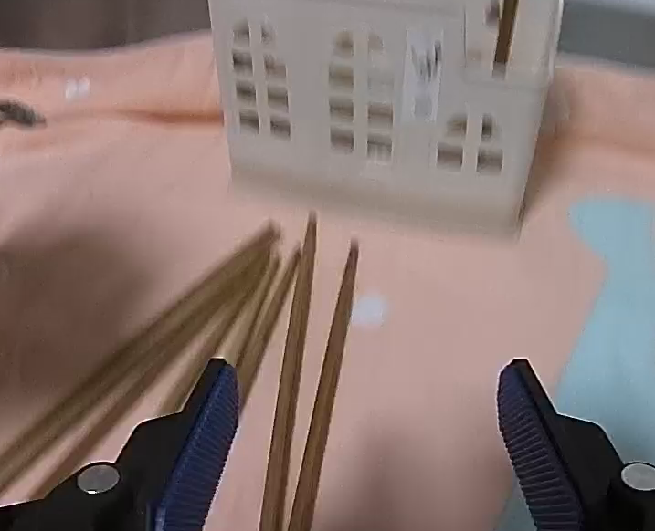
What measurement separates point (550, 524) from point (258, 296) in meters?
0.23

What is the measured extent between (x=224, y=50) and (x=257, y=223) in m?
0.10

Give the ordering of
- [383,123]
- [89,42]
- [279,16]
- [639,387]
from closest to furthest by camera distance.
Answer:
[639,387] → [279,16] → [383,123] → [89,42]

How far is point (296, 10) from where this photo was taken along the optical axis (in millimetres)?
263

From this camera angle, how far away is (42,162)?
0.40 metres

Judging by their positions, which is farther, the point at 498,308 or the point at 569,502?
the point at 498,308

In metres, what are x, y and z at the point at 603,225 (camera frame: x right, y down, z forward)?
(0.177, -0.024, 0.331)

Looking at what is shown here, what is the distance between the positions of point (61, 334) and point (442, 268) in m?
0.21

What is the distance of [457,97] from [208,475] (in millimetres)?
230

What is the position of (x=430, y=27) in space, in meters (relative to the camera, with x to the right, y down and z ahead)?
(0.048, -0.112, 0.246)

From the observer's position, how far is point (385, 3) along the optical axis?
24.4cm

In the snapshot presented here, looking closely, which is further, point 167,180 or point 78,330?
point 167,180

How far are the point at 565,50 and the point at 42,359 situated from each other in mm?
387

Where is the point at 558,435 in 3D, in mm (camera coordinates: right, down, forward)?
(38, 29, 86)

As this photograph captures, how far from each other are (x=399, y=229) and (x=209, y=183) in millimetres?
132

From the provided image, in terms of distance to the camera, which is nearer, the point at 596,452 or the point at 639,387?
the point at 596,452

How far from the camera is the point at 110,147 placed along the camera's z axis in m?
0.40

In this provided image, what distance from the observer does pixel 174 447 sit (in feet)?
0.28

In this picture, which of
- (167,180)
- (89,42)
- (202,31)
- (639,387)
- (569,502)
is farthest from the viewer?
(89,42)

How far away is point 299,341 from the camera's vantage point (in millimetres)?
270

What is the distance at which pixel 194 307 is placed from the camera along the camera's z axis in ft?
0.94

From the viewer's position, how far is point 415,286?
29.7cm

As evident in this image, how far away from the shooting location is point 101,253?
32.0 cm
